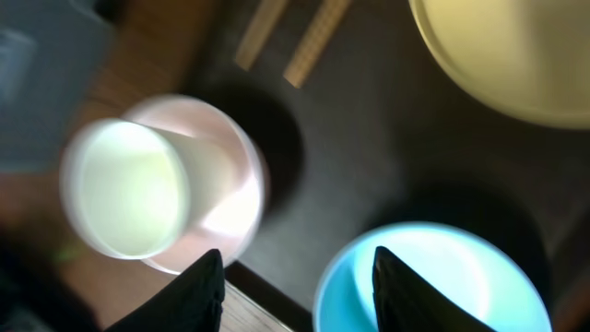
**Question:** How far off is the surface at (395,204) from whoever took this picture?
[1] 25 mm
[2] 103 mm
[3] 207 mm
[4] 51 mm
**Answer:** 3

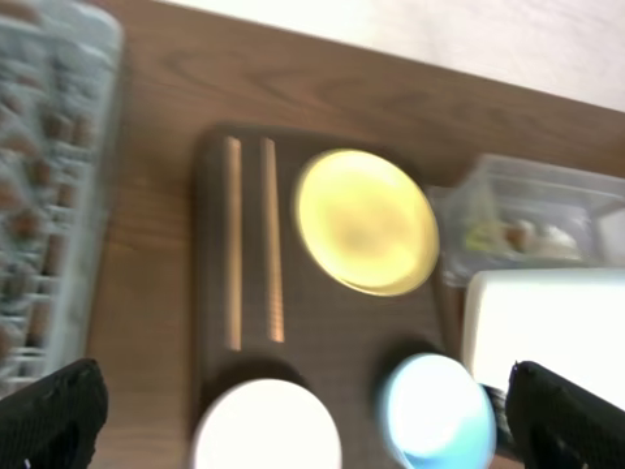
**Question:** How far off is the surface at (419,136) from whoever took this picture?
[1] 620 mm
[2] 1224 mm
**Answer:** 1

